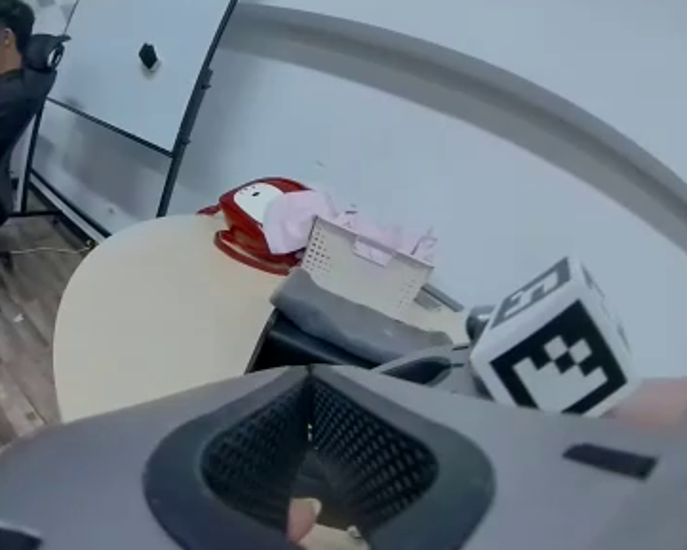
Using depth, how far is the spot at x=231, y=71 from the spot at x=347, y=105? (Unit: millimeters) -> Just about 549 millimeters.
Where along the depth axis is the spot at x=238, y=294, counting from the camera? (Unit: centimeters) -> Roughly 44.3 centimeters from the viewpoint.
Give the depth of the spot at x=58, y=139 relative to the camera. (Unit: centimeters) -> The camera is 123.7 centimeters from the spot at x=58, y=139.
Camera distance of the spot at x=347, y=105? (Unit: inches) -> Roughly 36.1 inches from the viewpoint.
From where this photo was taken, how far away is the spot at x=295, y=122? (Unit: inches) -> Around 38.2 inches.
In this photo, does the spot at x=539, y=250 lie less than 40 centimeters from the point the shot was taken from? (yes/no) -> no
